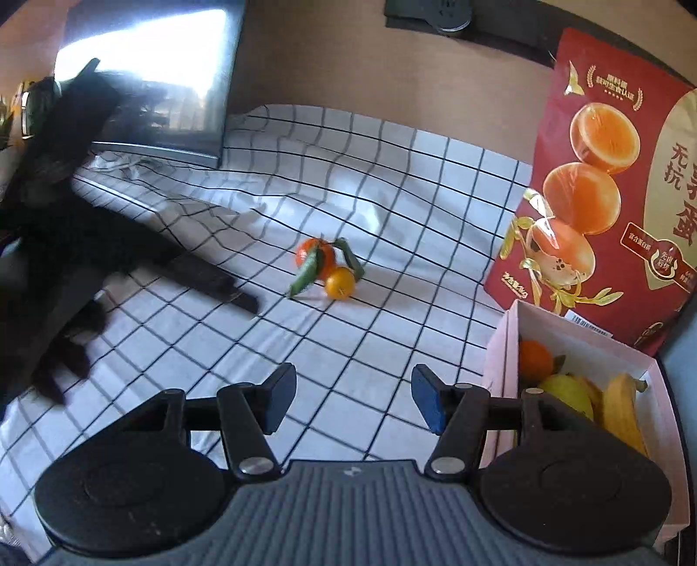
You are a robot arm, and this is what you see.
1. Estimate depth: the spot at pixel <314, 79>. Measure in meters.
0.403 m
2. How much distance separates the camera from the checked cloth at pixel <392, 348> (meters)?
0.297 m
3. Which of these two is further from the camera: the dark screen at pixel <152, 87>, the spot at pixel <388, 403>?
the dark screen at pixel <152, 87>
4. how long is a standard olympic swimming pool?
50 metres
5. what is distance of the red food package at pixel <610, 174> to the camera
Measure in meters.
0.225 m
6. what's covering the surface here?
it's covered with a white cloth that has a dark grid pattern.
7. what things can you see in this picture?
small orange fruits, green pieces, a box of fruit, a red bag, a screen, black grippers
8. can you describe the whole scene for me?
a black gripper is in the foreground, with another dark, blurry robotic-looking piece reaching in from the left. in the middle there are a couple of small round orange fruits with green pieces by them. a box of fruit and a big red bag are on the right, and a screen stands at the back left.
